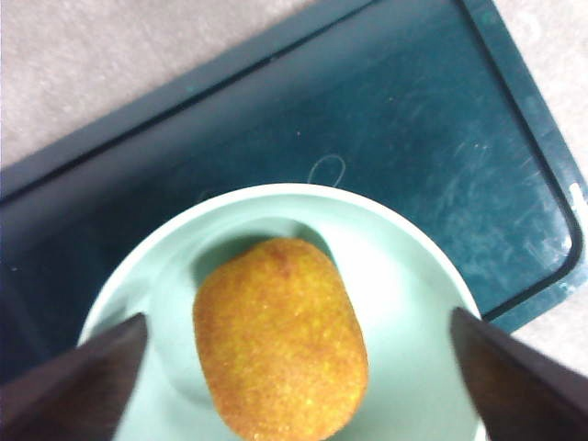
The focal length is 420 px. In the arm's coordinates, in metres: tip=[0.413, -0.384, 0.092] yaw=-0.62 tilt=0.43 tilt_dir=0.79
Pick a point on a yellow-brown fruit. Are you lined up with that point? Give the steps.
Yellow-brown fruit: at (280, 337)
Going straight down, the gripper lands at: (301, 314)
Offset right in the image ~ -0.007 m
Offset up in the image ~ -0.006 m
Image right, in the arm's axes = (cos(yaw), sin(yaw)) = (cos(-0.62), sin(-0.62)) = (0.814, -0.581)
Image up, in the arm's axes = (-sin(yaw), cos(yaw)) = (0.581, 0.814)
Move = offset right * image right + offset up * image up = -0.007 * (0.814, -0.581) + (-0.006) * (0.581, 0.814) = (-0.009, -0.001) m
New position = tip + move = (0.413, -0.384) + (-0.009, -0.001) = (0.404, -0.385) m
Distance to move = sqrt((-0.009)**2 + (-0.001)**2) = 0.009 m
Lined up (within 0.02 m)? 0.009 < 0.02, so yes
